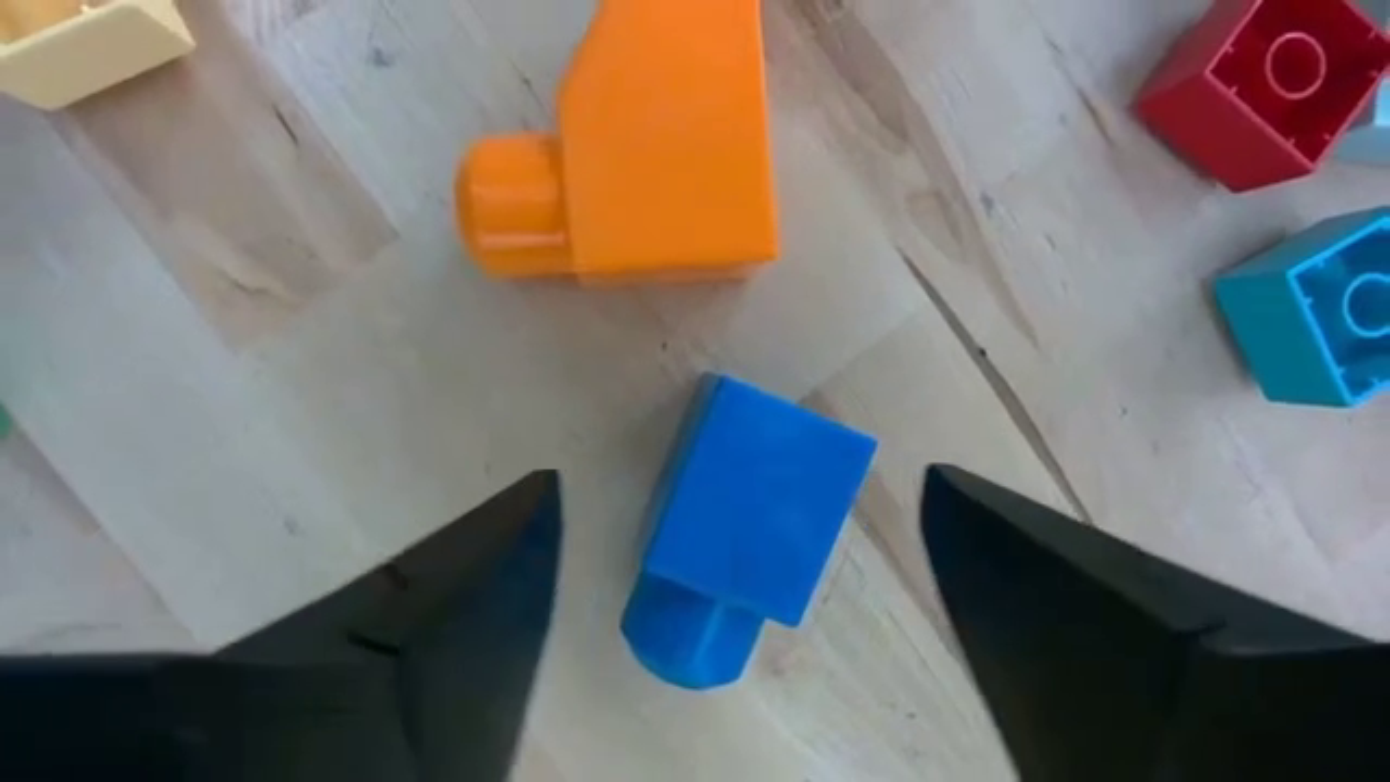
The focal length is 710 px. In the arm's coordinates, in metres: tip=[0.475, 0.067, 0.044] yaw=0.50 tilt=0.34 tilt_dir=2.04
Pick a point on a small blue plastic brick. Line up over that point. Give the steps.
Small blue plastic brick: at (769, 463)
Going straight down, the gripper lands at: (750, 488)
Gap right in the picture ≈ 0.004 m
Gap up in the picture ≈ 0.005 m
Picture right, in the arm's axes = (cos(yaw), sin(yaw)) = (cos(0.50), sin(0.50)) = (0.878, 0.479)
Picture up, in the arm's axes = (-sin(yaw), cos(yaw)) = (-0.479, 0.878)
Move = gap right * picture right + gap up * picture up = 0.004 * (0.878, 0.479) + 0.005 * (-0.479, 0.878) = (0.001, 0.006) m
Target = tip + move = (0.475, 0.067) + (0.001, 0.006) = (0.476, 0.073) m
Length of the move = sqrt(0.001^2 + 0.006^2) = 0.006 m
Already lined up (within 0.02 m)? 0.006 < 0.02, so yes
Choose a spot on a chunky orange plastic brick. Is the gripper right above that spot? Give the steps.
Chunky orange plastic brick: at (624, 198)
Going straight down, the gripper lands at: (750, 488)
Gap right in the picture ≈ -0.023 m
Gap up in the picture ≈ 0.051 m
Picture right, in the arm's axes = (cos(yaw), sin(yaw)) = (cos(0.50), sin(0.50)) = (0.878, 0.479)
Picture up, in the arm's axes = (-sin(yaw), cos(yaw)) = (-0.479, 0.878)
Move = gap right * picture right + gap up * picture up = -0.023 * (0.878, 0.479) + 0.051 * (-0.479, 0.878) = (-0.045, 0.034) m
Target = tip + move = (0.475, 0.067) + (-0.045, 0.034) = (0.430, 0.101) m
Length of the move = sqrt((-0.045)^2 + 0.034^2) = 0.056 m
Lined up (within 0.02 m)? 0.056 >= 0.02, so no
